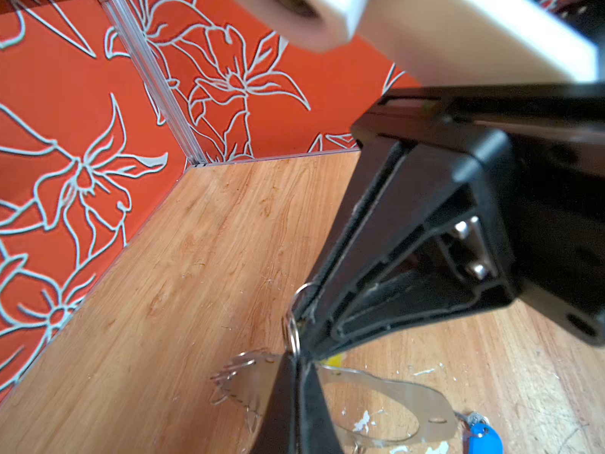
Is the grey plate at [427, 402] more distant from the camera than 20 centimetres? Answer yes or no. yes
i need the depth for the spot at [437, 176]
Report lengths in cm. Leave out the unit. 7.1
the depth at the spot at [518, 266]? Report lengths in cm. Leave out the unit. 8.8
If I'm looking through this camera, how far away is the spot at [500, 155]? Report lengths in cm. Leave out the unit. 6.8
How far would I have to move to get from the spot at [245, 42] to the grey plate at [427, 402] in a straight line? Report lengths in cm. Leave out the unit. 62.9
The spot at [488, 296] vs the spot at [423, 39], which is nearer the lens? spot at [423, 39]
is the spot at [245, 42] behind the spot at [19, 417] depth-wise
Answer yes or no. yes
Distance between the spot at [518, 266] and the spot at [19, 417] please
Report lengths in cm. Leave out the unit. 54.2
